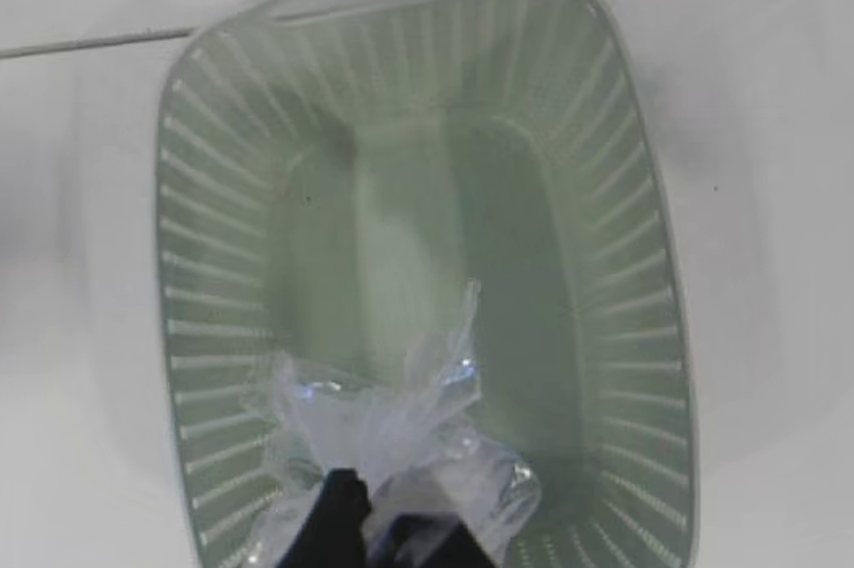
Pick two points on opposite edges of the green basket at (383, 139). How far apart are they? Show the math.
Real span ≈ 15.7 cm
Opposite edges: (165, 333), (679, 292)
Span in the image = sqrt((679 - 165)^2 + (333 - 292)^2) = 516 px
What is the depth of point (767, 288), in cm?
31.0
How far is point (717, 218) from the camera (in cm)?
31.4
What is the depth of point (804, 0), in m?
0.315
